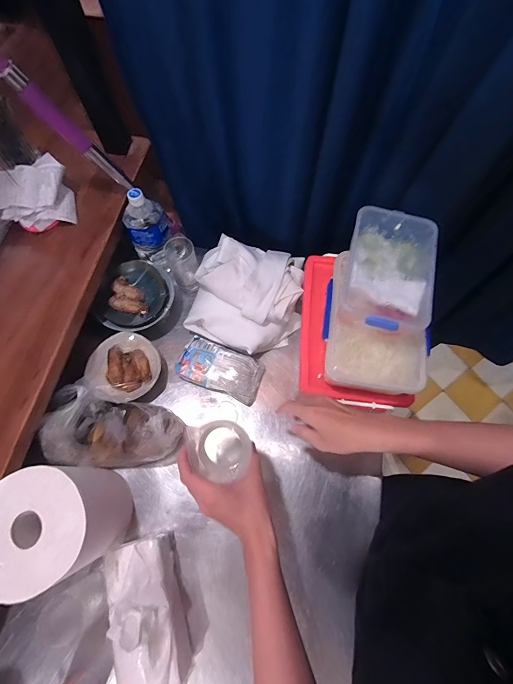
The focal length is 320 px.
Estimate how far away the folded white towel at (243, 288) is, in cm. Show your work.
Endpoints: (196, 293), (300, 323)
Real span ≈ 23.8 cm
Apparent span = √((300 - 196)² + (323 - 293)²) = 108 px
Depth = focal length × real span / apparent span = 320 × 23.8 / 108 = 70.5 cm
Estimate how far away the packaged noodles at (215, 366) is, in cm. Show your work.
Endpoints: (181, 354), (259, 386)
Real span ≈ 18.5 cm
Apparent span = √((259 - 181)² + (386 - 354)²) = 84 px
Depth = focal length × real span / apparent span = 320 × 18.5 / 84 = 70.5 cm
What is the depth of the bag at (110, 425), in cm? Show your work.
Endpoints: (45, 415), (171, 456)
Real span ≈ 24.2 cm
Apparent span = √((171 - 45)² + (456 - 415)²) = 133 px
Depth = focal length × real span / apparent span = 320 × 24.2 / 133 = 58.2 cm
